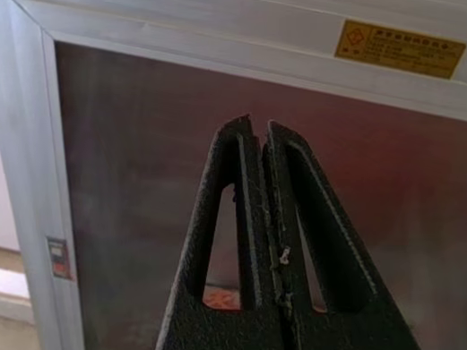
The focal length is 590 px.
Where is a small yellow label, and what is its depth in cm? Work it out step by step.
Pixel: (399, 49)
Edges: (338, 37), (460, 62)
Apparent size = sqrt((460 - 338)^2 + (62 - 37)^2) = 125 px
Real size ≈ 8.6 cm
Distance = focal length * real size / apparent size = 590 * 8.6 / 125 = 40.6 cm
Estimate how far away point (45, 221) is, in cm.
64.1
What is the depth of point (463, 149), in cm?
45.7
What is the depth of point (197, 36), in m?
0.437
